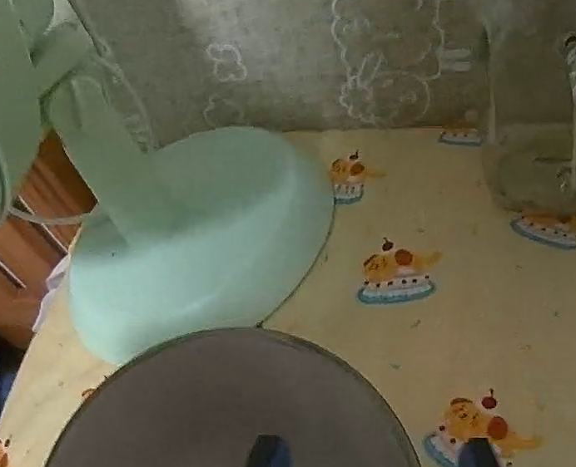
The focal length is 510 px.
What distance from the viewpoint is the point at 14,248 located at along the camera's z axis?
53.7 cm

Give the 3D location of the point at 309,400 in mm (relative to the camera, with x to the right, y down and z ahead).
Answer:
(5, 46, 138)

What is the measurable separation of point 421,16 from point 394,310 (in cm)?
16.5

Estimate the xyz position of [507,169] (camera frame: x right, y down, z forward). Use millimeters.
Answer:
(99, -32, 220)

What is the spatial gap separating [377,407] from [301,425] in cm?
2.8

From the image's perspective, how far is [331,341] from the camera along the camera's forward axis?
0.22 metres

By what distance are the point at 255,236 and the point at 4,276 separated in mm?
533

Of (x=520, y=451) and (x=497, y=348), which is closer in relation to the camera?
(x=520, y=451)

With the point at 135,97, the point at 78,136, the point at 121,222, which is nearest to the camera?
the point at 78,136

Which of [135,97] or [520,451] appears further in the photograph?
[135,97]

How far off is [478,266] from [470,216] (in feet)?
0.11

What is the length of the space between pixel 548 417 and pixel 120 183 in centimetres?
22.8

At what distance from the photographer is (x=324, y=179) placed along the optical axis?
11.29 inches

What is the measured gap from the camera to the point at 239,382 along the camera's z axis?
15.2 centimetres

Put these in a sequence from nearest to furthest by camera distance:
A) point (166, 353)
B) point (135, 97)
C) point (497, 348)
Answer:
point (166, 353) < point (497, 348) < point (135, 97)

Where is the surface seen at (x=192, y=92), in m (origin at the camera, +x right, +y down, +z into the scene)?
(-0.069, -0.100, 0.350)

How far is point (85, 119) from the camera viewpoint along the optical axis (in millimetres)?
219

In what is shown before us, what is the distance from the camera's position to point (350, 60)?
0.30 meters

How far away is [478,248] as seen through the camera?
229mm

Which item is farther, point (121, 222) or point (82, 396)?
point (121, 222)

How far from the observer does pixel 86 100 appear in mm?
212

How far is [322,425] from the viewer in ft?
0.44

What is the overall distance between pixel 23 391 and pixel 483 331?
0.26 meters
